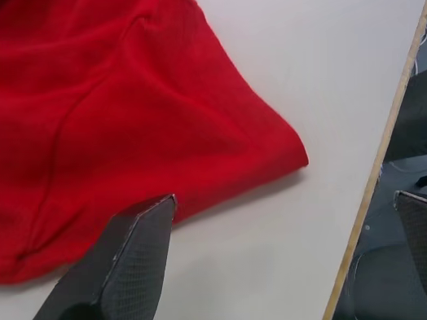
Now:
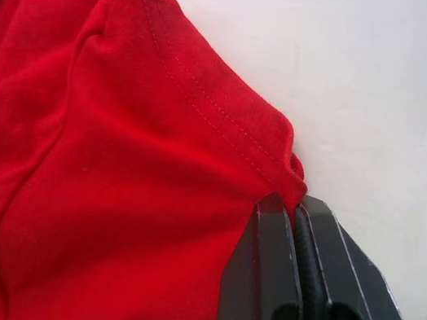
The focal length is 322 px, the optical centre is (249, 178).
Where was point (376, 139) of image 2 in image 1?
[322, 133]
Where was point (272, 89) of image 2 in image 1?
[260, 84]
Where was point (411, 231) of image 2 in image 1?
[328, 193]
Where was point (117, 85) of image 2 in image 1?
[155, 56]
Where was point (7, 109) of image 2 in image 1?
[71, 55]
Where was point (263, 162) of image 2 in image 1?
[242, 128]
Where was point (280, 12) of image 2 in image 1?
[280, 34]
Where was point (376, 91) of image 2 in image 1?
[331, 102]
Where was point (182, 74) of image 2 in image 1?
[201, 59]
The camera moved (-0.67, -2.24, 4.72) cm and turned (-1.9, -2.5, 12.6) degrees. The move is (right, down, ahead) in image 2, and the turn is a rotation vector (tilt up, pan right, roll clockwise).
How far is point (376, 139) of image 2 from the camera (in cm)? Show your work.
Match in image 1: (322, 133)
Lens distortion: small
With the camera's turn undone = (322, 133) rotated by (1.9, 2.5, -12.6) degrees = (324, 105)
Parallax in x = 324 - 376 = -52 px
Pixels from centre = 324 - 249 = 75 px
Depth = (focal length × move right - pixels from centre × move ahead) / parallax = (322 × (-0.67) - 75 × 4.72) / (-52) = (-215.74 - 354) / (-52) = -569.74 / (-52) = 11.0 cm
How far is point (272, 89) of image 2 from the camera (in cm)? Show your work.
Match in image 1: (260, 84)
Lens distortion: small
With the camera's turn undone = (260, 84) rotated by (1.9, 2.5, -12.6) degrees = (252, 71)
Parallax in x = 252 - 272 = -20 px
Pixels from centre = 252 - 249 = 3 px
Depth = (focal length × move right - pixels from centre × move ahead) / parallax = (322 × (-0.67) - 3 × 4.72) / (-20) = (-215.74 - 14.16) / (-20) = -229.9 / (-20) = 11.5 cm
